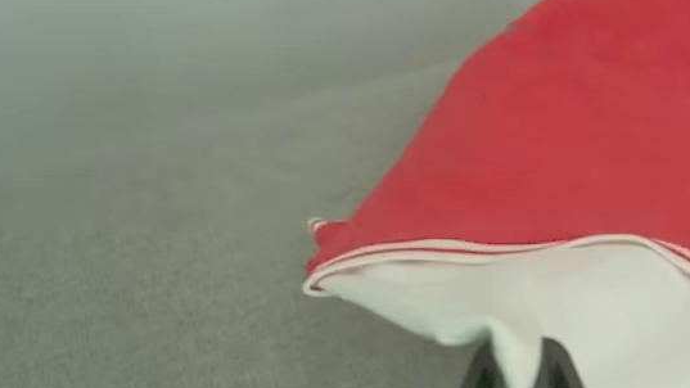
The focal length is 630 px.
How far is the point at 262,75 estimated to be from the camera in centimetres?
62.4

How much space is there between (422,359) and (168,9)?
1.268 ft

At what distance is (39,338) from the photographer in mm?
305

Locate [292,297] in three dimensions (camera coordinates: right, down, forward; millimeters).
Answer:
(-23, 47, 296)

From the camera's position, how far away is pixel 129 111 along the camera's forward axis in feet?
2.079

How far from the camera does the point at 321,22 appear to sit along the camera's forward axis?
1.906 feet

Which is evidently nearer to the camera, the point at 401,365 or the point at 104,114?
the point at 401,365

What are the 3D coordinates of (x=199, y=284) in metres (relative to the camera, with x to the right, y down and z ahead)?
(-0.065, 0.042, 0.309)

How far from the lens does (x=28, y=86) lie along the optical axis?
0.591m

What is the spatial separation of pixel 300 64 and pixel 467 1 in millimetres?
164

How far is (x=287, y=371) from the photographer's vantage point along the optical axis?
277 millimetres

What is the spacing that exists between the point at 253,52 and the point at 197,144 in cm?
25.9

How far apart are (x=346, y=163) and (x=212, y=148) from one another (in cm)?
7.1

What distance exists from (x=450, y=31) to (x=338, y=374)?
429 mm

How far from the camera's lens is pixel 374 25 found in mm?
593

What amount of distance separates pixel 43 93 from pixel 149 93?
3.15 inches

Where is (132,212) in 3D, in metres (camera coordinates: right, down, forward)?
(-0.101, 0.010, 0.340)

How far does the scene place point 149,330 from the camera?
298 mm

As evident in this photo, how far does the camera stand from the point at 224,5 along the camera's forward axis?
55.0 centimetres

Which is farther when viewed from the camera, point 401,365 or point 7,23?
point 7,23
